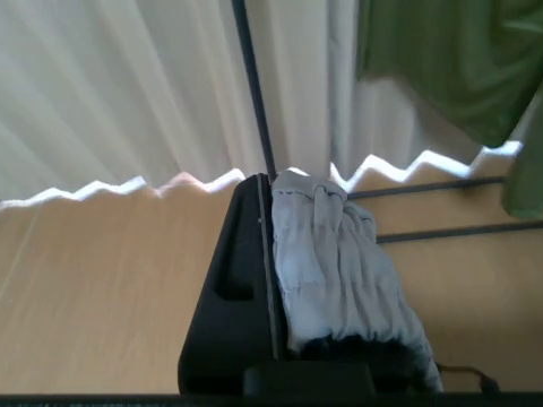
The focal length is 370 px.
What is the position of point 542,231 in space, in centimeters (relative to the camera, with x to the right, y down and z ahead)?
(76.3, 7.9, 108.3)

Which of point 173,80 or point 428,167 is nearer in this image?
point 173,80

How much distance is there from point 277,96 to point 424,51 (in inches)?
15.45

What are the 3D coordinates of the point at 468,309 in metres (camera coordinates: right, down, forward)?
(0.519, 0.279, 0.999)

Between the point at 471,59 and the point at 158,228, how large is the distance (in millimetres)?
1048

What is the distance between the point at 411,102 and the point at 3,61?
109.0 cm

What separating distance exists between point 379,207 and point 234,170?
1.708 ft

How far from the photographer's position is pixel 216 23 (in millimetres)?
860

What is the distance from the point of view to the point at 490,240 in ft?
3.591

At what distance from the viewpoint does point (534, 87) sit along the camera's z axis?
635 millimetres

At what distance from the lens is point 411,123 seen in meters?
1.092

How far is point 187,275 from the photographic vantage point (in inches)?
47.30

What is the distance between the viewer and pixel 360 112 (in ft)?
3.537

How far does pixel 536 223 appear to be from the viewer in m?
1.094

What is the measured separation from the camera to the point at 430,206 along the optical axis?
118.4 cm

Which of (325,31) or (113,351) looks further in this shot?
(113,351)

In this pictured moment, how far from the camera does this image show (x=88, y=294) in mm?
1217

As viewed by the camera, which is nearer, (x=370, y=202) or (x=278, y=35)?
(x=278, y=35)

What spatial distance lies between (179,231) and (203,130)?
376 millimetres

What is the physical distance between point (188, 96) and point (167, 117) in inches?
4.28

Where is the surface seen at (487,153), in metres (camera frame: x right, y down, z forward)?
(0.702, -0.165, 1.244)
